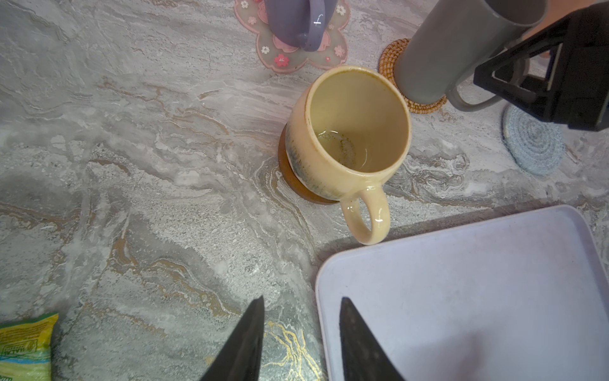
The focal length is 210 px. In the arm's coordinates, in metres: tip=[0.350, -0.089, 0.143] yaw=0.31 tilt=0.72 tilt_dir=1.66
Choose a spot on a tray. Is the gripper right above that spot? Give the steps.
Tray: at (462, 297)
Where the gripper would land: (279, 269)
Gap right in the image ~ 0.211 m
Gap up in the image ~ -0.035 m
Image right, in the arm's axes = (cos(yaw), sin(yaw)) = (cos(0.31), sin(0.31)) = (0.952, 0.305)
Image up, in the arm's axes = (-sin(yaw), cos(yaw)) = (-0.305, 0.952)
Move = gap right * image right + gap up * image up = 0.211 * (0.952, 0.305) + (-0.035) * (-0.305, 0.952) = (0.212, 0.031) m
New position = tip + move = (0.350, -0.089) + (0.212, 0.031) = (0.562, -0.058) m
Distance to move = sqrt(0.212**2 + 0.031**2) = 0.214 m
Lined up (within 0.02 m)? 0.214 >= 0.02, so no
